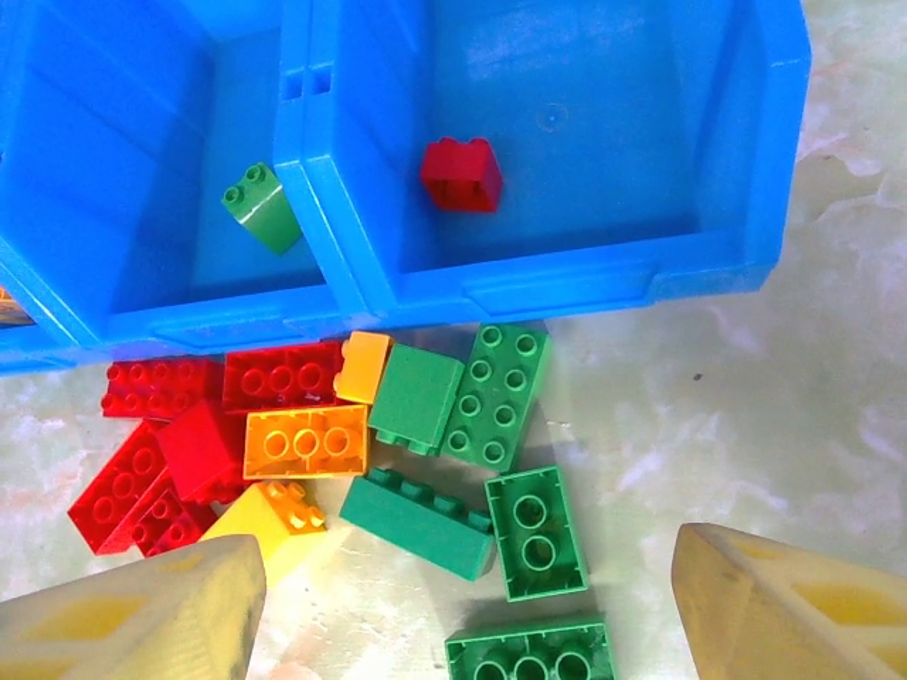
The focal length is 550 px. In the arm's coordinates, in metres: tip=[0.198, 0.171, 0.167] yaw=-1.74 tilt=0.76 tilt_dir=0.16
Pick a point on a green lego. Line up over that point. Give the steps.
Green lego: pixel (262, 206)
Spot straight below the gripper: (569, 522)
Error right in the image ≈ -0.146 m
Error up in the image ≈ 0.160 m
Image right, in the arm's axes = (cos(yaw), sin(yaw)) = (cos(-1.74), sin(-1.74)) = (-0.168, -0.986)
Image up, in the arm's axes = (-sin(yaw), cos(yaw)) = (0.986, -0.168)
Move = error right × image right + error up × image up = -0.146 × (-0.168, -0.986) + 0.160 × (0.986, -0.168) = (0.182, 0.117) m
New position = tip + move = (0.198, 0.171) + (0.182, 0.117) = (0.380, 0.288) m
Distance to move = √(0.182² + 0.117²) = 0.216 m
Lined up already (within 0.02 m)? 0.216 ≥ 0.02, so no
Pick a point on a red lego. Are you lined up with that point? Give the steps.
Red lego: pixel (461, 174)
Spot straight below the gripper: (569, 522)
Error right in the image ≈ -0.035 m
Error up in the image ≈ 0.154 m
Image right, in the arm's axes = (cos(yaw), sin(yaw)) = (cos(-1.74), sin(-1.74)) = (-0.168, -0.986)
Image up, in the arm's axes = (-sin(yaw), cos(yaw)) = (0.986, -0.168)
Move = error right × image right + error up × image up = -0.035 × (-0.168, -0.986) + 0.154 × (0.986, -0.168) = (0.158, 0.009) m
New position = tip + move = (0.198, 0.171) + (0.158, 0.009) = (0.356, 0.180) m
Distance to move = √(0.158² + 0.009²) = 0.158 m
Lined up (within 0.02 m)? 0.158 ≥ 0.02, so no
